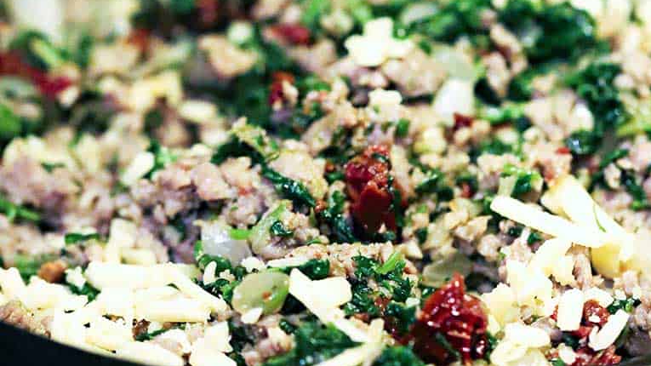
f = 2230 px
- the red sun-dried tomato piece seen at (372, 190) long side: 17 millimeters
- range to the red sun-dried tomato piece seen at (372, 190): 445 millimeters
